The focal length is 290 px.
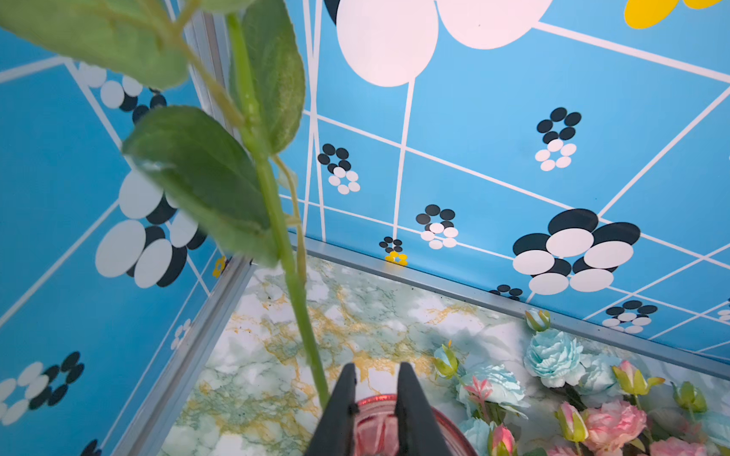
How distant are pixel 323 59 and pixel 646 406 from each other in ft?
1.825

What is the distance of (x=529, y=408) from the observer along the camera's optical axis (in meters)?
0.377

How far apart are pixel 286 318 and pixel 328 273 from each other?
0.278 ft

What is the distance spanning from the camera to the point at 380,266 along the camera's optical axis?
18.73 inches

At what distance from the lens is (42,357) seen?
21.0 cm

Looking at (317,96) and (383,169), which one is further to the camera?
(383,169)

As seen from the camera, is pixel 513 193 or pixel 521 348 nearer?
pixel 513 193

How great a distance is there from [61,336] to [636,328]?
2.452 feet

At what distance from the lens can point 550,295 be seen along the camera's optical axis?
1.562 feet

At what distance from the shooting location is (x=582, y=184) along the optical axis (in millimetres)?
325

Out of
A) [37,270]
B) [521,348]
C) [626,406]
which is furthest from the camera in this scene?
[521,348]

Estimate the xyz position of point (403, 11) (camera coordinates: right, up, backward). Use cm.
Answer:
(3.3, 17.6, -24.0)

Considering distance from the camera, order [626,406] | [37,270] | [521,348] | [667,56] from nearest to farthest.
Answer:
[37,270] → [667,56] → [626,406] → [521,348]

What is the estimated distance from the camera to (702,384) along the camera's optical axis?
441mm

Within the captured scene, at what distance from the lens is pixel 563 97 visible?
26.5cm

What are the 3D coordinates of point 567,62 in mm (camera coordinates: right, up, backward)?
(179, 137, -244)

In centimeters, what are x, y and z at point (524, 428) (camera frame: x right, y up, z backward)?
(19.8, -23.3, -36.1)

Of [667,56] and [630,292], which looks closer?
[667,56]

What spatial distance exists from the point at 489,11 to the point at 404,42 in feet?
0.239

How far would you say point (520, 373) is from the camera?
40.2cm

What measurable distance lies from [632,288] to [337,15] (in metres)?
0.537

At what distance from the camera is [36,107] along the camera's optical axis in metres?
0.161

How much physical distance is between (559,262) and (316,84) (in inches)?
16.11
